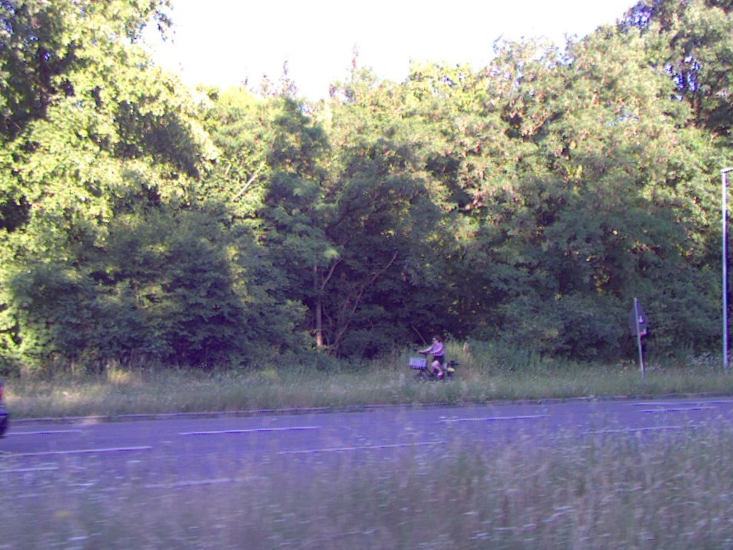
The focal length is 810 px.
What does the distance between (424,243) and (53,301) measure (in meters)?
19.2

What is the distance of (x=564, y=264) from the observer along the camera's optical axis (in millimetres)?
38923

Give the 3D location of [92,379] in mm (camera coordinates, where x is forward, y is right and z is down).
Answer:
(21284, -7498, 2731)

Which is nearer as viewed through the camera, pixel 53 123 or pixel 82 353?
pixel 82 353

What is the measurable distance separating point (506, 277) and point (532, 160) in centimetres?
518

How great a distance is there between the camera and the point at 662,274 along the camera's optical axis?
40.1 metres

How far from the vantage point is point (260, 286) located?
25.9 metres

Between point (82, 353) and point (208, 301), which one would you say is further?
point (208, 301)

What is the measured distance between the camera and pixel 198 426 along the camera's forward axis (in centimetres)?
1316

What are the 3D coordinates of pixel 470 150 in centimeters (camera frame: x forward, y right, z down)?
(3592, 423, -501)

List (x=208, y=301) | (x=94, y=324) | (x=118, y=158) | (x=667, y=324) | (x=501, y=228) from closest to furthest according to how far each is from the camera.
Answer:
1. (x=94, y=324)
2. (x=208, y=301)
3. (x=118, y=158)
4. (x=667, y=324)
5. (x=501, y=228)

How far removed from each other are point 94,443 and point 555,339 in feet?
80.3

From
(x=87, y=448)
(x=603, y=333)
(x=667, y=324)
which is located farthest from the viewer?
(x=667, y=324)

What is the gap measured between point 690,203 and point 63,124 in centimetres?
2911

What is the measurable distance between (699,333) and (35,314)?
1422 inches

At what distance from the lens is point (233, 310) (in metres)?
25.0

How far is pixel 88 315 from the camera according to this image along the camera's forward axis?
73.3ft

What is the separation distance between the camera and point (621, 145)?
34.9 m

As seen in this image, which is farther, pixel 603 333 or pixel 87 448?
pixel 603 333

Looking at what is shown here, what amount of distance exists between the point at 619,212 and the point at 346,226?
13047 mm

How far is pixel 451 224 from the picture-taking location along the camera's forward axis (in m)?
36.0

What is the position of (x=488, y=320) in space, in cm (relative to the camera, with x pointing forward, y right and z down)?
(3771, 525, 199)

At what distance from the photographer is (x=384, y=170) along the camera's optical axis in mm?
35629
